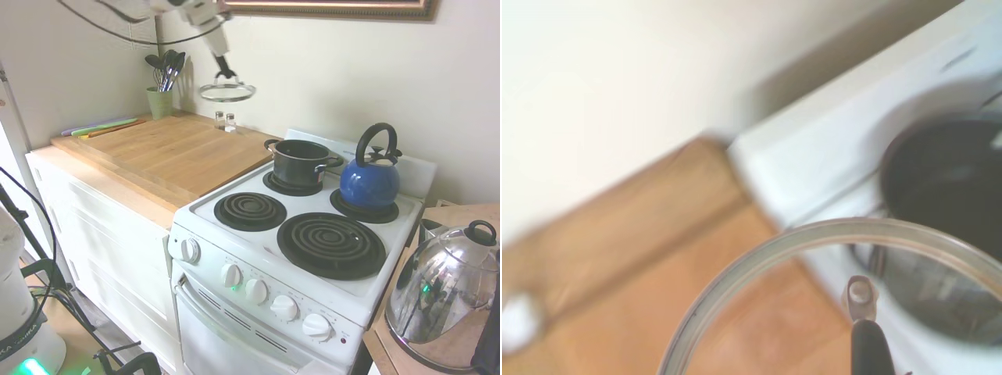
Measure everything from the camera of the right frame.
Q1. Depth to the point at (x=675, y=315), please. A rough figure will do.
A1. around 46 centimetres

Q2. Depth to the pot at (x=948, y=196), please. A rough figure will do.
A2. around 49 centimetres

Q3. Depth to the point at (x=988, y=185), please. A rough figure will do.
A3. around 49 centimetres

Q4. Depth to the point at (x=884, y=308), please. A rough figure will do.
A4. around 43 centimetres

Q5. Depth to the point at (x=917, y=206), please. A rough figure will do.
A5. around 49 centimetres

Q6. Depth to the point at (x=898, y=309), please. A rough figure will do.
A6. around 43 centimetres

